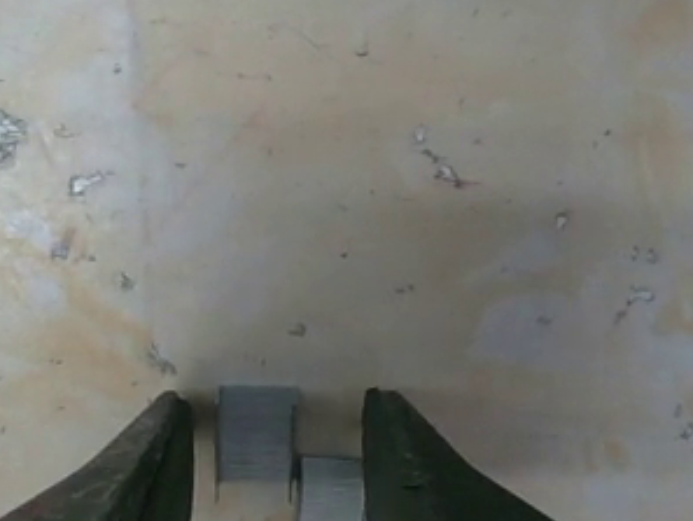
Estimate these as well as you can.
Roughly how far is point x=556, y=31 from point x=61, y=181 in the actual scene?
~2.9 inches
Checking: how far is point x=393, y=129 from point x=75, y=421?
~2.8 inches
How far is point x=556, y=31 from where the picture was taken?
~5.1 inches
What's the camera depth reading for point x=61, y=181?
~5.2 inches
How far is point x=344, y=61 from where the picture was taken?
~5.1 inches
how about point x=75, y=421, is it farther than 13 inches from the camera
no
